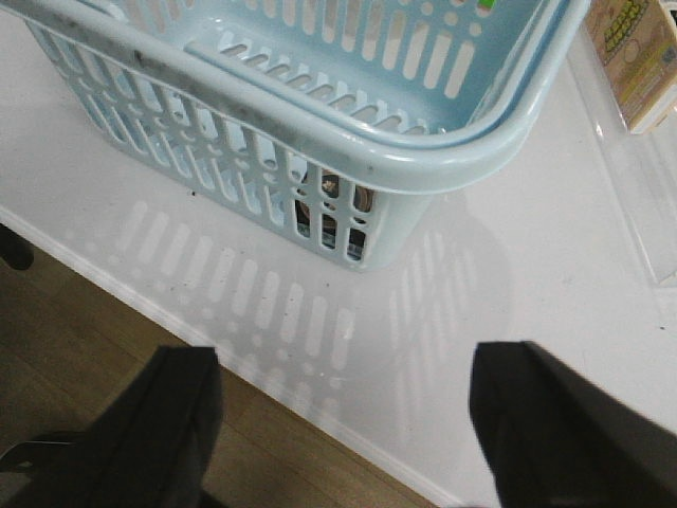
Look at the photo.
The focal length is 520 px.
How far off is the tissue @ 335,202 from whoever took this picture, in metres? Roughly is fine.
0.29 metres
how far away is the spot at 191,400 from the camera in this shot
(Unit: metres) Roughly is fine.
0.09 metres
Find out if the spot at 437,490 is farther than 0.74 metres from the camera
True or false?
false
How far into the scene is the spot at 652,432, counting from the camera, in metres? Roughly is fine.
0.08 metres
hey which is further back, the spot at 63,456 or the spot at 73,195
the spot at 73,195
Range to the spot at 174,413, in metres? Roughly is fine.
0.09 metres
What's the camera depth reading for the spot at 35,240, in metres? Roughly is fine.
0.38 metres
